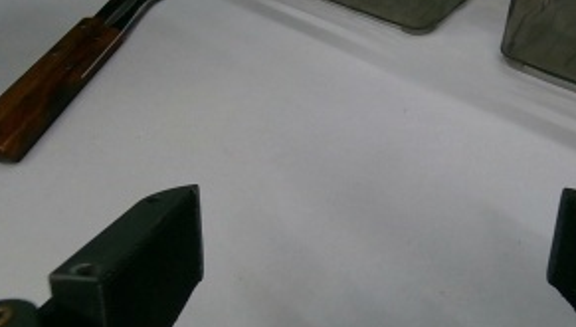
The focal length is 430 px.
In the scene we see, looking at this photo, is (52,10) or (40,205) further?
(52,10)

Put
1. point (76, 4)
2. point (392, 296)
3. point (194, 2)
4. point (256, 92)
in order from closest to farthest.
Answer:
point (392, 296), point (256, 92), point (194, 2), point (76, 4)

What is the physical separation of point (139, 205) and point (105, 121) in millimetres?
146

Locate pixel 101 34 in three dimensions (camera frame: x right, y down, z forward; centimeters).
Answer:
(-10.6, -7.4, 26.2)

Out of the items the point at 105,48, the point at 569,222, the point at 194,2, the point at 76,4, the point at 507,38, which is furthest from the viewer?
the point at 76,4

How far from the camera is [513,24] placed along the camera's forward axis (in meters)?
0.174

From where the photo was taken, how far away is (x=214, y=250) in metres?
0.154

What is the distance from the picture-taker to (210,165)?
18.2 cm

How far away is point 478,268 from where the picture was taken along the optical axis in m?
0.128

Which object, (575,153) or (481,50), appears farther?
(481,50)

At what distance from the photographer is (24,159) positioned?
0.691 ft

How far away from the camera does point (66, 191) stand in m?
0.190

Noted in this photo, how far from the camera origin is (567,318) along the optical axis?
0.112m

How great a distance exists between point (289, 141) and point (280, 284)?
6.4 centimetres

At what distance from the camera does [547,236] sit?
5.06 inches

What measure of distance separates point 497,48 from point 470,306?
0.130 m

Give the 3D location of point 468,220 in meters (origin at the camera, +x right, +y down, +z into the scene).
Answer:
(0.061, 0.019, 0.140)

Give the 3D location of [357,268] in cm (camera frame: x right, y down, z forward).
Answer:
(2.3, 3.4, 13.7)

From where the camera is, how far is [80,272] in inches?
2.54

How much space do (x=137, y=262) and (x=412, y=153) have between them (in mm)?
119

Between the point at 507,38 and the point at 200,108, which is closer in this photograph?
the point at 507,38

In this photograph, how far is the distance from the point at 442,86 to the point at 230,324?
13.1 cm

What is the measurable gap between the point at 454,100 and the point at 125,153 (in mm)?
146
